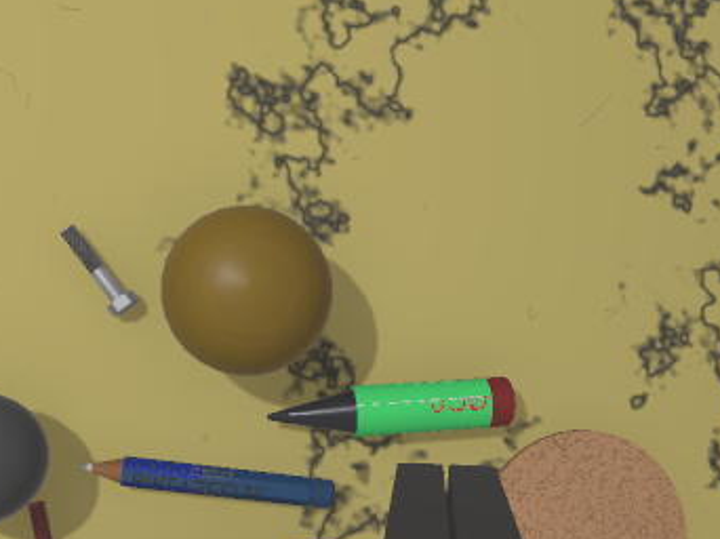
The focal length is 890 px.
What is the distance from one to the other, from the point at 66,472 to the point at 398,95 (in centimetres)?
18.4

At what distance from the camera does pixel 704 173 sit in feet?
1.19

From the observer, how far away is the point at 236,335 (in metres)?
0.27

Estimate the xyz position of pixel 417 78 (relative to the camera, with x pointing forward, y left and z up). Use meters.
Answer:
(0.345, -0.022, 0.071)

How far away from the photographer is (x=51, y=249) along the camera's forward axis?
317 millimetres

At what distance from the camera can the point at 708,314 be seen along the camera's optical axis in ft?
1.17

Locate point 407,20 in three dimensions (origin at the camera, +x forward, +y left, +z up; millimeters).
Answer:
(346, -18, 93)

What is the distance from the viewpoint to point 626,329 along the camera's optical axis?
0.35 m

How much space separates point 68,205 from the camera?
31.9cm

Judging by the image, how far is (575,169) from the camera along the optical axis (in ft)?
1.16

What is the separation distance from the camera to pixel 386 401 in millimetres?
313
